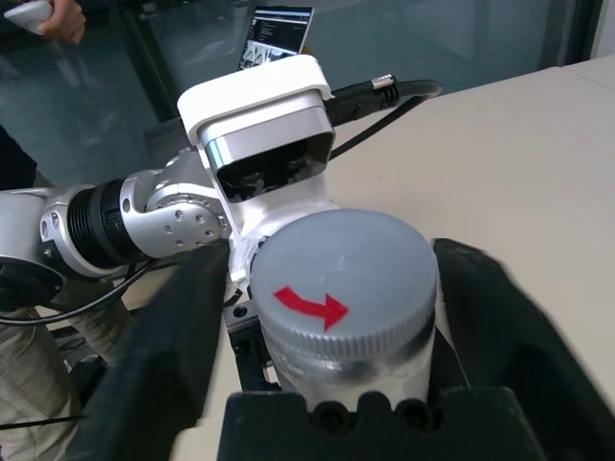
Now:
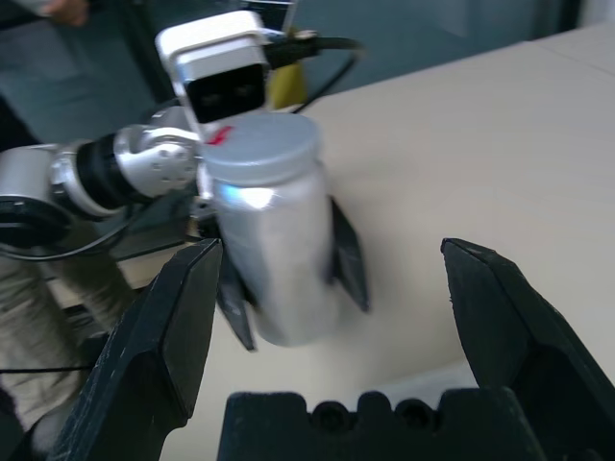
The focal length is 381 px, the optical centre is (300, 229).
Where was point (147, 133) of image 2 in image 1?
[160, 189]
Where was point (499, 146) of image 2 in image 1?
[539, 186]
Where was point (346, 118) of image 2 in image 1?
[364, 145]
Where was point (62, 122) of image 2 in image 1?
[59, 137]
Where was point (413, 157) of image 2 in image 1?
[444, 194]
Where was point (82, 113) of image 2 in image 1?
[80, 128]
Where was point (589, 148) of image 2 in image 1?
out of view
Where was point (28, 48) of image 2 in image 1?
[25, 61]
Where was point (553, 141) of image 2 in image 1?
[600, 182]
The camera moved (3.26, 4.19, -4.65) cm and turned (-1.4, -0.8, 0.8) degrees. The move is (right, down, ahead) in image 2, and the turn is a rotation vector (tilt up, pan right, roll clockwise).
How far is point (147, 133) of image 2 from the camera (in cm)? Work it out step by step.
Match in image 1: (160, 189)
Lens distortion: small
With the camera's turn undone = (160, 189) rotated by (1.4, 0.8, -0.8) degrees = (165, 182)
Shift in y = 182 − 133 = 49 px
Pixels from centre = 182 − 229 = -47 px
Depth = (focal length × move down − pixels from centre × move ahead) / shift = (381 × 4.19 − (-47) × (-4.65)) / 49 = (1596.39 − 218.55) / 49 = 1377.84 / 49 = 28.1 cm
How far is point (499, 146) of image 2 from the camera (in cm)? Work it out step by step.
Match in image 1: (539, 186)
Lens distortion: small
With the camera's turn undone = (539, 186) rotated by (1.4, 0.8, -0.8) degrees = (547, 173)
Shift in x = 547 − 499 = 48 px
Pixels from centre = 547 − 300 = 247 px
Depth = (focal length × move right − pixels from centre × move ahead) / shift = (381 × 3.26 − 247 × (-4.65)) / 48 = (1242.06 − (-1148.55)) / 48 = 2390.61 / 48 = 49.8 cm
